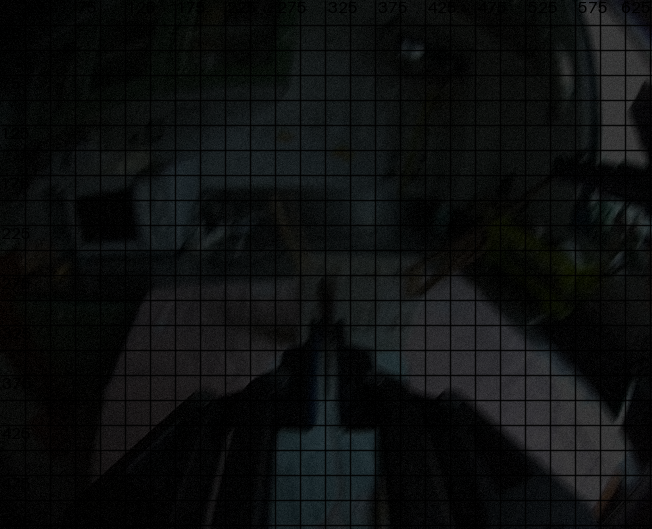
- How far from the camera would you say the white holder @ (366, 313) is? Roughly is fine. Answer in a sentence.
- It's 35 cm away.
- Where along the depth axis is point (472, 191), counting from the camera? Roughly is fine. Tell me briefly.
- Roughly 103 cm.
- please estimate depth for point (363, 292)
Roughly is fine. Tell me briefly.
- 33 cm.
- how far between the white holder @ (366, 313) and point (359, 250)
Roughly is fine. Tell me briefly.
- About 45 cm.
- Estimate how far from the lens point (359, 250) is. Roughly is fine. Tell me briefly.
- About 78 cm.
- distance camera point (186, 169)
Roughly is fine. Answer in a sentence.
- The camera is 66 cm from point (186, 169).
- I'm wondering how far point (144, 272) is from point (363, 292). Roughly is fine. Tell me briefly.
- About 58 cm apart.
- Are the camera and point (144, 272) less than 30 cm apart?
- No.
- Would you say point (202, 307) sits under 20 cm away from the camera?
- No.
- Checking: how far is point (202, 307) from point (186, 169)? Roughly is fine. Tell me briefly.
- Straight line: 48 cm.
